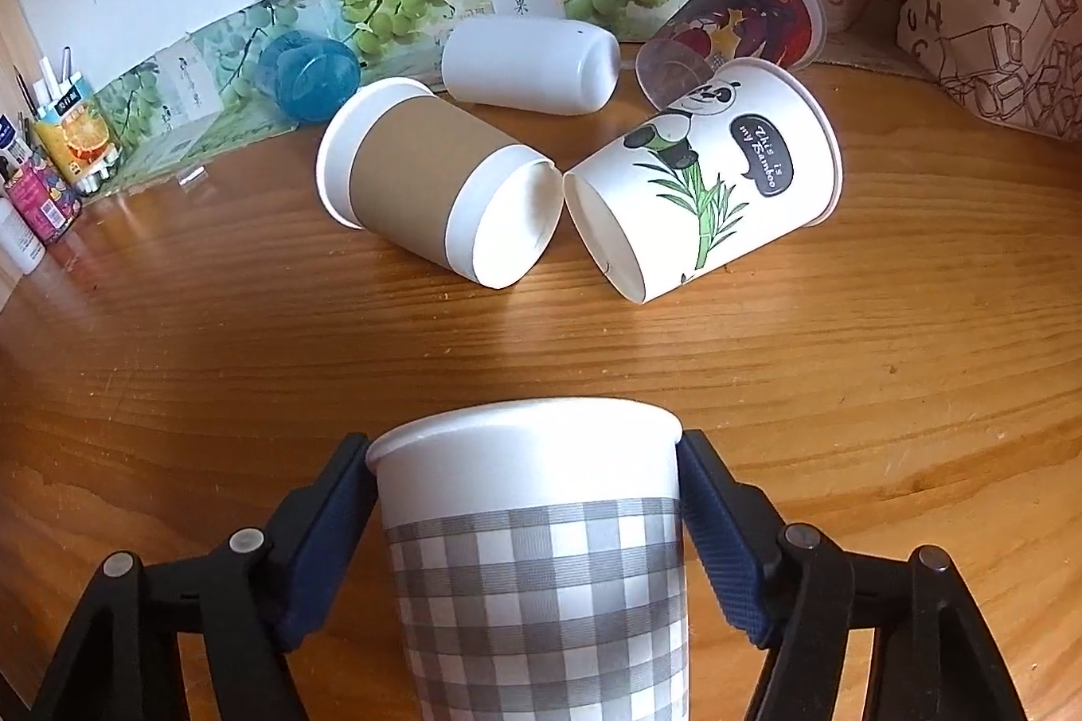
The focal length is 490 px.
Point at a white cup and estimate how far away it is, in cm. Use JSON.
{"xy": [529, 63], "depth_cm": 23.5}
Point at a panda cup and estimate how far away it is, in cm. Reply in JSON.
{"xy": [711, 179], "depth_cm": 13.7}
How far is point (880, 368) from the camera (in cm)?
14.1
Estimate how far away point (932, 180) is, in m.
0.194
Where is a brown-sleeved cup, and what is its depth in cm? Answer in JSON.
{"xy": [432, 189], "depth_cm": 16.5}
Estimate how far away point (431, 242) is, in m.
0.171
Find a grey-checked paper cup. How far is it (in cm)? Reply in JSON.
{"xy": [532, 584], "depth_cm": 7.0}
